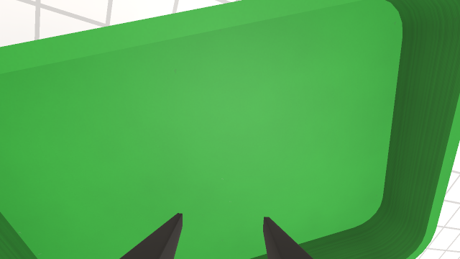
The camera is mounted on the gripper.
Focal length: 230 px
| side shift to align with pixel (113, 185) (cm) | 6.5 to the left |
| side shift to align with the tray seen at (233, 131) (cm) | 0.6 to the right |
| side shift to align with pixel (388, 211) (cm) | 12.7 to the right |
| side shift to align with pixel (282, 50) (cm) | 3.2 to the right |
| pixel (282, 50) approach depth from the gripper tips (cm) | 0.7 |
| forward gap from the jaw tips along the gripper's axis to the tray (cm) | 1.2 |
